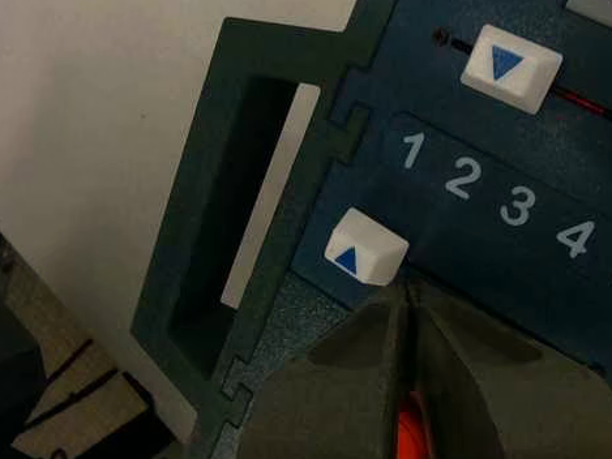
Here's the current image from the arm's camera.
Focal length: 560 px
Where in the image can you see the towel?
I can't find the towel in this picture.

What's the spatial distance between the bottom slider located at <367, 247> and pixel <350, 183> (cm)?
2.0 centimeters

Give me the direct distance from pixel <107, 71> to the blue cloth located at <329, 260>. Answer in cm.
There isn't a blue cloth in this view.

